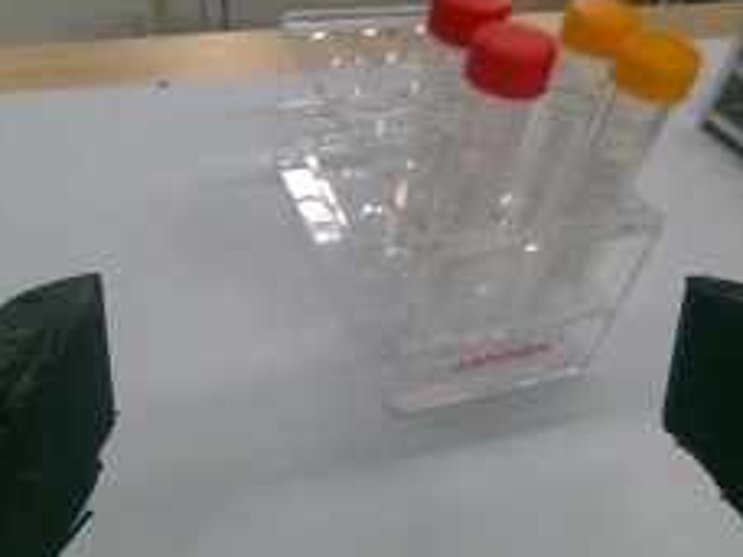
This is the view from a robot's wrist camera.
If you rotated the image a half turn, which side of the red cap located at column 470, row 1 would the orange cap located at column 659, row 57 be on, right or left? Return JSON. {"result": "left"}
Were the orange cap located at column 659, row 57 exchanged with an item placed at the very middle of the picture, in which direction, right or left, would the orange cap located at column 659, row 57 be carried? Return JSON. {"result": "left"}
